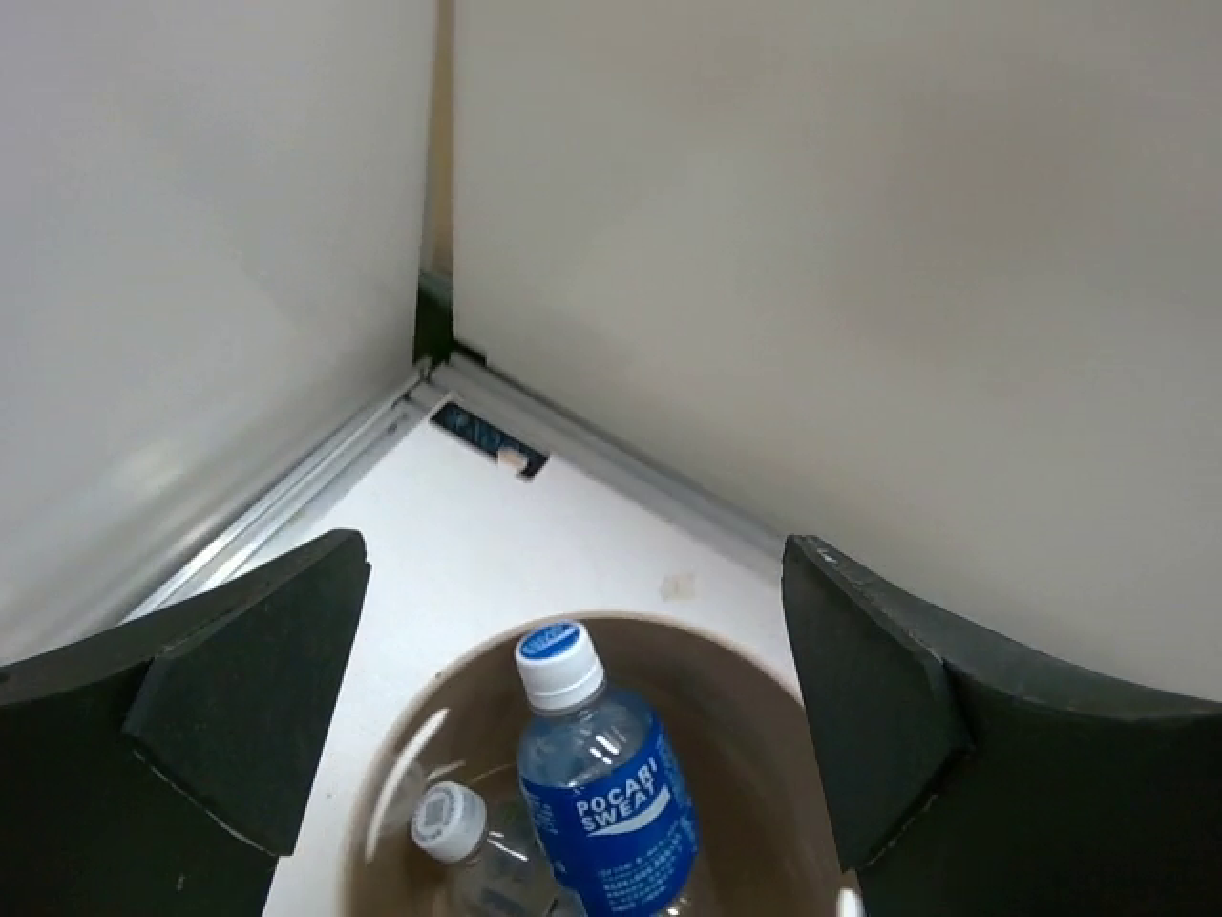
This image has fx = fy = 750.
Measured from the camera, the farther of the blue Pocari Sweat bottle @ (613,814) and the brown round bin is the brown round bin.
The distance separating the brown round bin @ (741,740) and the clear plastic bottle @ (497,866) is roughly twelve centimetres.
